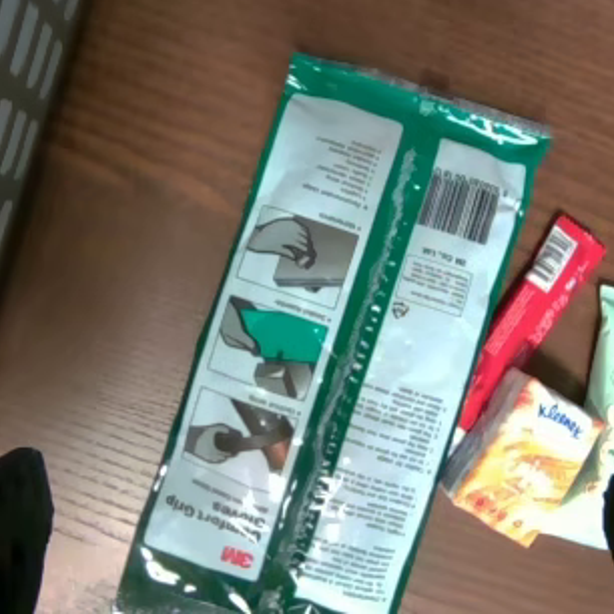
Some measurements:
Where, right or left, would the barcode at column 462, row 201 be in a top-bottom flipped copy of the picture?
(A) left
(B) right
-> (B)
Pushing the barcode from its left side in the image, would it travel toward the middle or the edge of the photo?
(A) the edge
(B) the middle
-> (A)
